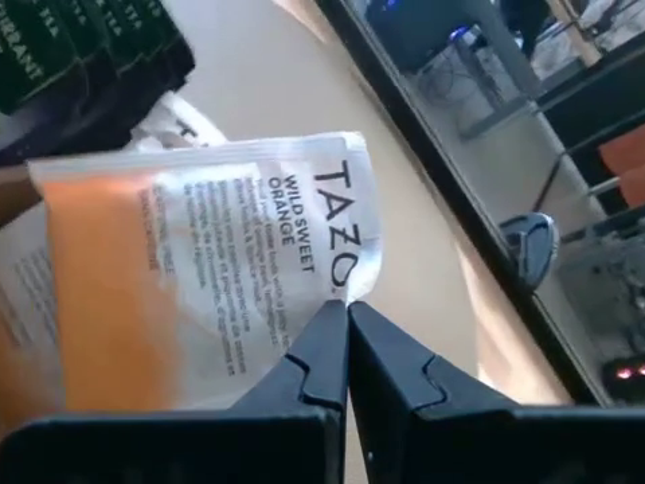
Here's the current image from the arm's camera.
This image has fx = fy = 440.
[request] Point (462, 62) and point (131, 108): which is further from the camera?
[reply] Point (462, 62) is further away.
[request] Point (258, 266) and point (423, 77): which is further from the camera?
[reply] Point (423, 77) is further away.
[request] Point (211, 27) and point (523, 311): which is further from the camera?
[reply] Point (523, 311) is further away.
